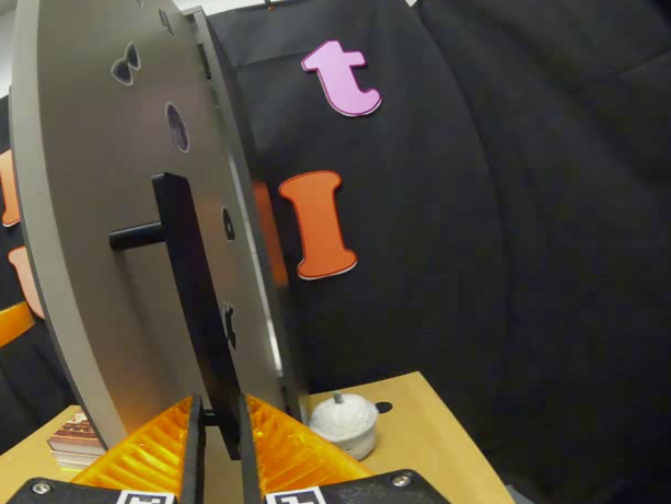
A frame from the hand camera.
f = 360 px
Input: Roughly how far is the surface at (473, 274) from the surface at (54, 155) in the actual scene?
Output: 82.5 cm
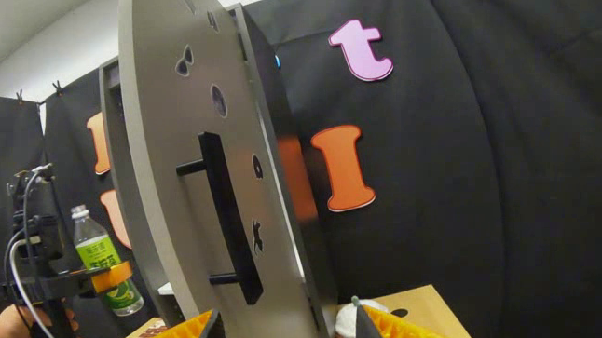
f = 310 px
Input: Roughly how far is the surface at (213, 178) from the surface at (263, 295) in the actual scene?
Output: 15.4 cm
